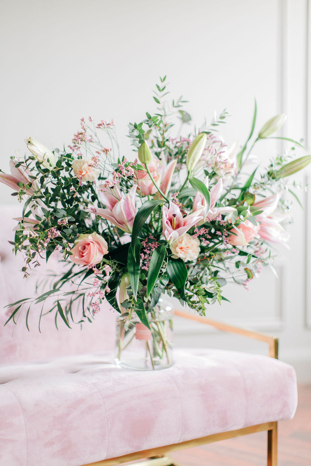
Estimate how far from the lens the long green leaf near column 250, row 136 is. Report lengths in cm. 138.5 centimetres
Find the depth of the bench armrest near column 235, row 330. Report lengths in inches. 62.3 inches
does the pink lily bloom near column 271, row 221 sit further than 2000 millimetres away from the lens No
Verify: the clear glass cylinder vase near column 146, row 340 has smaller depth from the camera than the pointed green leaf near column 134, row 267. No
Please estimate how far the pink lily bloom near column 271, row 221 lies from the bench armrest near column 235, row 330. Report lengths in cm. 37.7 centimetres
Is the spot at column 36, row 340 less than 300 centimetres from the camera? Yes
